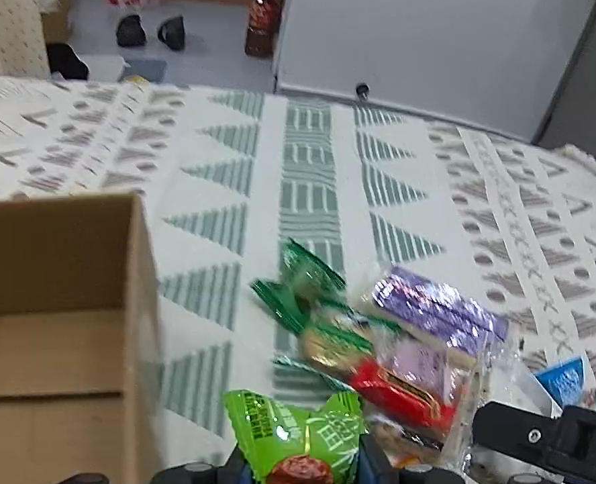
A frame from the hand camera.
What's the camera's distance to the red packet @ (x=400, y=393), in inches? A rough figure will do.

11

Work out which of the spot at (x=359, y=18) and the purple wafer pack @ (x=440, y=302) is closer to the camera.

purple wafer pack @ (x=440, y=302)

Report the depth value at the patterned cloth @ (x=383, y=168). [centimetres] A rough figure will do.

54

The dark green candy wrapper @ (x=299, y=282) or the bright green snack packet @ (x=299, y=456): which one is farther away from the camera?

dark green candy wrapper

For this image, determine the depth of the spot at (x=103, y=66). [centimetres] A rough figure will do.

171

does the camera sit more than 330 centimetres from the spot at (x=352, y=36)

no

